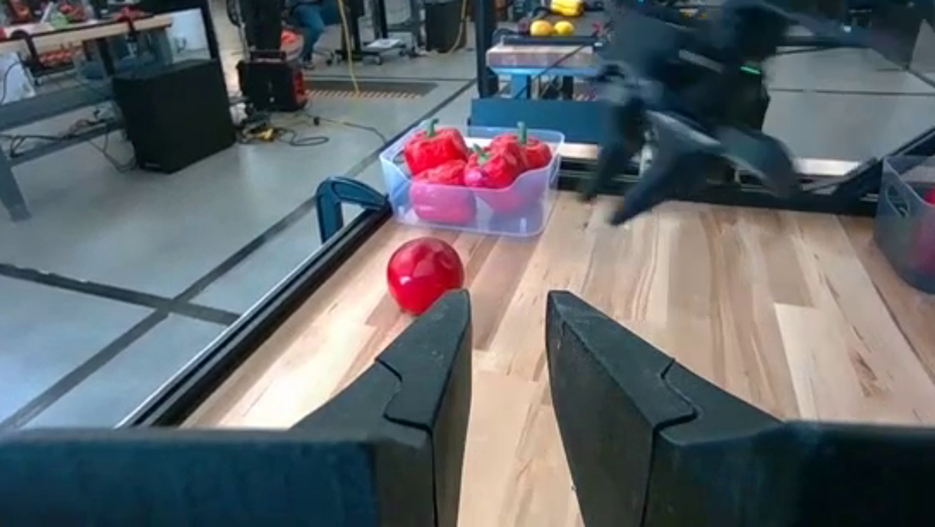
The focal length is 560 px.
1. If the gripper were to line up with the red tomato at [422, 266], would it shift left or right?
left
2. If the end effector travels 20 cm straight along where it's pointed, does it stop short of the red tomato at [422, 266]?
yes
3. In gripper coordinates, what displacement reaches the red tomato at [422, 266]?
4.6 cm left / 14.1 cm down / 33.5 cm forward
